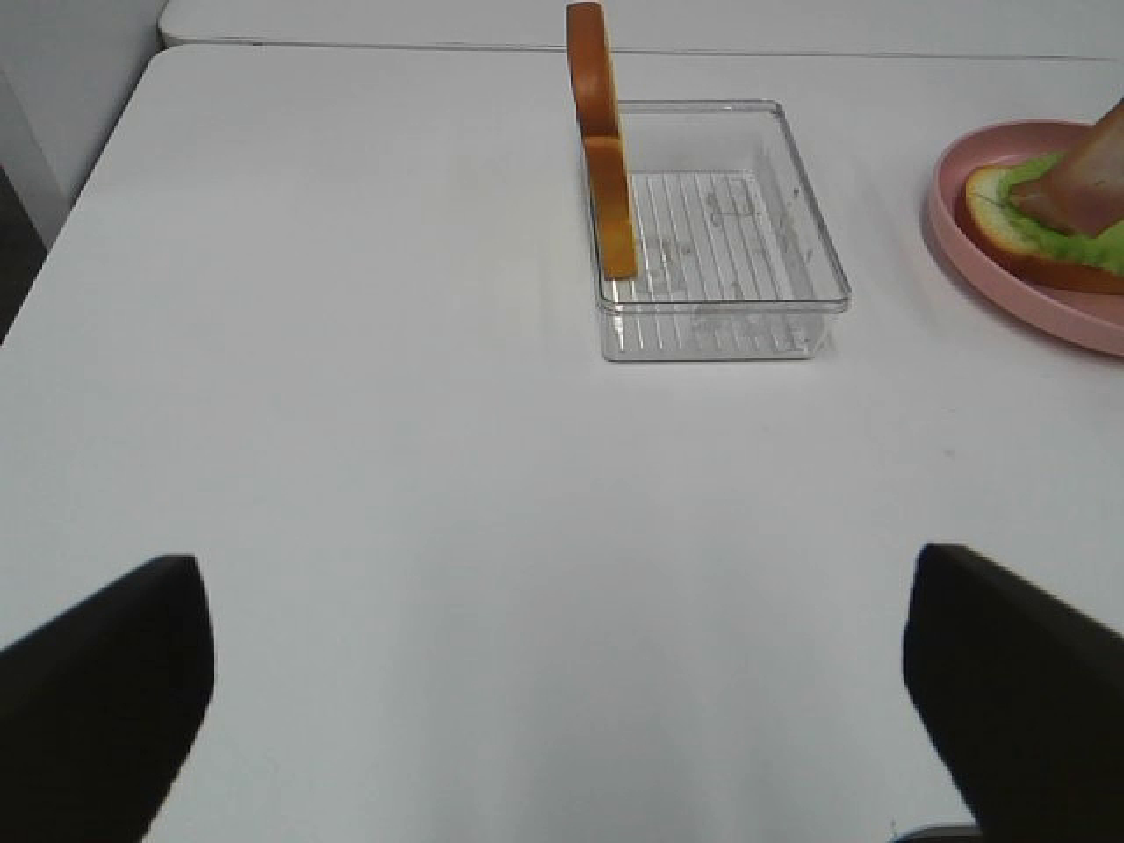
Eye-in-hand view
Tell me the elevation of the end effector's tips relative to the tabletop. about 24.5 centimeters
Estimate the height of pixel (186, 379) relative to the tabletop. about 0.0 centimeters
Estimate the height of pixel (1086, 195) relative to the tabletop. about 5.8 centimeters
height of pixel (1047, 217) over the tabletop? about 3.5 centimeters
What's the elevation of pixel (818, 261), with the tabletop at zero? about 3.6 centimeters
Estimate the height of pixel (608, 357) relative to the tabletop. about 0.0 centimeters
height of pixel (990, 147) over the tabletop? about 2.0 centimeters
